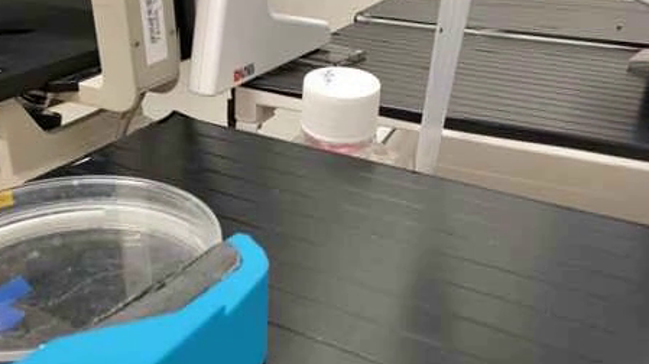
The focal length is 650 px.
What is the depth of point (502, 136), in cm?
27.9
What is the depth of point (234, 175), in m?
0.238
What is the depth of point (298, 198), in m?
0.225
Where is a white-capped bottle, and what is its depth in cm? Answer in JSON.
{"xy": [343, 106], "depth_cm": 25.8}
